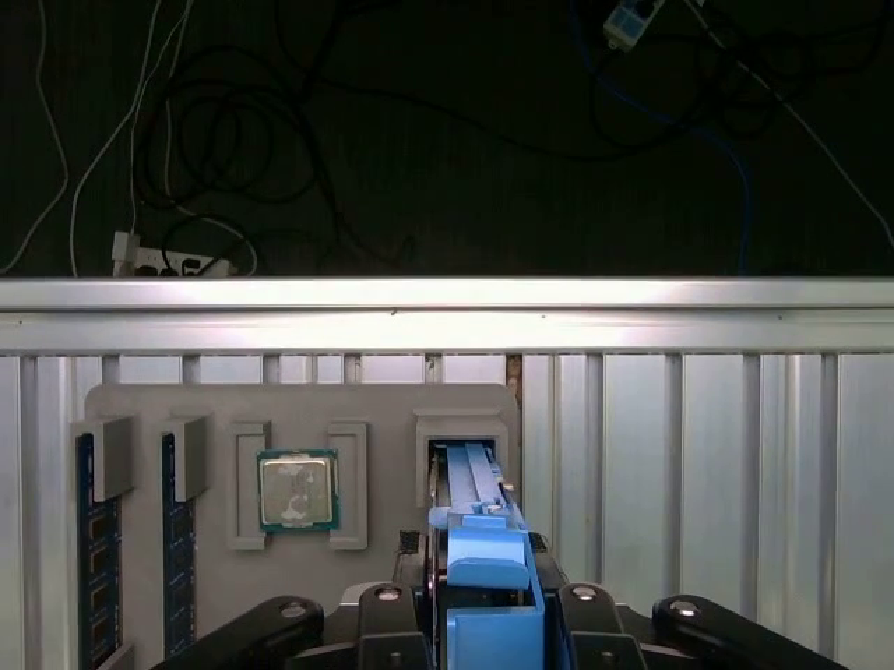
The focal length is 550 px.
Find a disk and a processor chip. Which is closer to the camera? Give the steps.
Disk: at (474, 482), depth ≈ 18.5 cm
Processor chip: at (296, 489), depth ≈ 25.2 cm
Comparison: 18.5 < 25.2
Answer: disk
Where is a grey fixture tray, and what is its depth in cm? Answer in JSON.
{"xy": [379, 408], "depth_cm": 26.4}
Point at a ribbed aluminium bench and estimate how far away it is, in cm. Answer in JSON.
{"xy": [699, 476], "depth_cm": 27.6}
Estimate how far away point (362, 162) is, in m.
1.094
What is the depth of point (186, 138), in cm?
109.9
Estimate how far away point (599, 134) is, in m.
1.098
